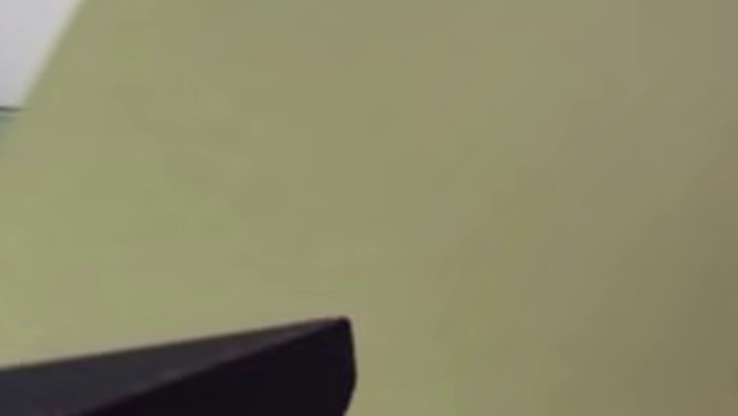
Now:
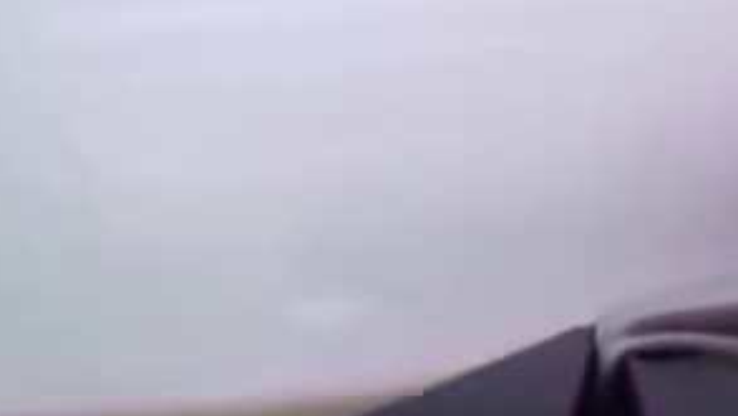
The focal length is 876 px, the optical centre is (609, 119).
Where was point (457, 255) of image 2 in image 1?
out of view
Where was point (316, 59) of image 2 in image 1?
out of view
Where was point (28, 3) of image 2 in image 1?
out of view
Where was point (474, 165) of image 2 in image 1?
out of view
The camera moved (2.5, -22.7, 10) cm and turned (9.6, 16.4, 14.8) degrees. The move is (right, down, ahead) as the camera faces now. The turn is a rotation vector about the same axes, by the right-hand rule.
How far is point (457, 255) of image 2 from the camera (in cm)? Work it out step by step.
Match in image 1: out of view, so can't triangulate
Depth ≈ 47.2 cm
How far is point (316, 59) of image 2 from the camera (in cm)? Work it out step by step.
Match in image 1: out of view, so can't triangulate
Depth ≈ 37.0 cm
